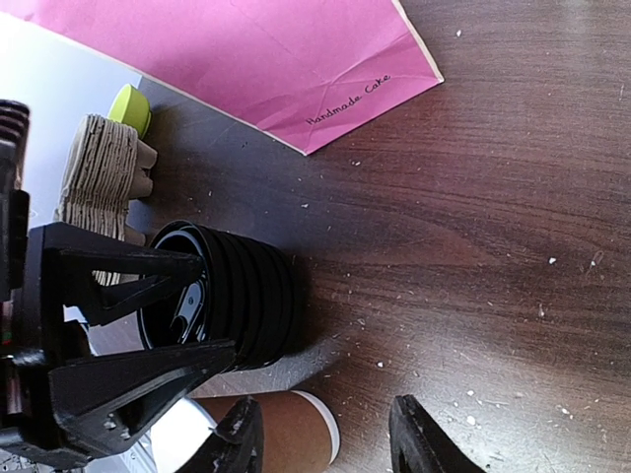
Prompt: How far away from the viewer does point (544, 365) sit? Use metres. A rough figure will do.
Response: 0.13 metres

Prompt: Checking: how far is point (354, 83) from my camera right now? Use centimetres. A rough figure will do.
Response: 17 centimetres

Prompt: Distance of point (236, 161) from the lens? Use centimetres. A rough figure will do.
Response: 29 centimetres

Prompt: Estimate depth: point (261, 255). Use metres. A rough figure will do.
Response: 0.20 metres

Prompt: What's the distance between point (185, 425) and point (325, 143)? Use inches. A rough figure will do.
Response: 8 inches

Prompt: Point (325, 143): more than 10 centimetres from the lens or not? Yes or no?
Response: yes

